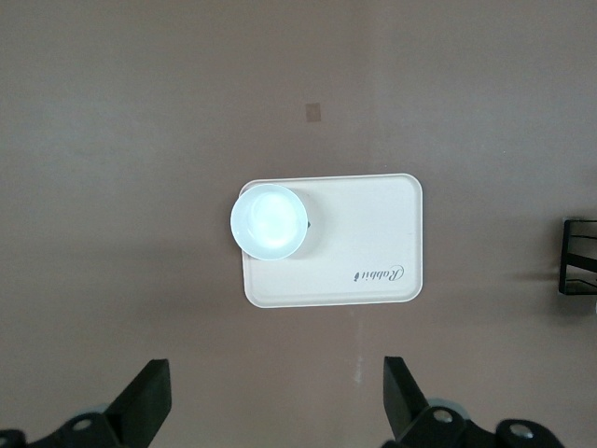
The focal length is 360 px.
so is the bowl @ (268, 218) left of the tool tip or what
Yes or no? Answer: Yes
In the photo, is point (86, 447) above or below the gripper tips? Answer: Below
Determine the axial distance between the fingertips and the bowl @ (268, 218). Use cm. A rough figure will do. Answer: About 43 centimetres
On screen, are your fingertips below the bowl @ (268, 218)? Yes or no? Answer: Yes
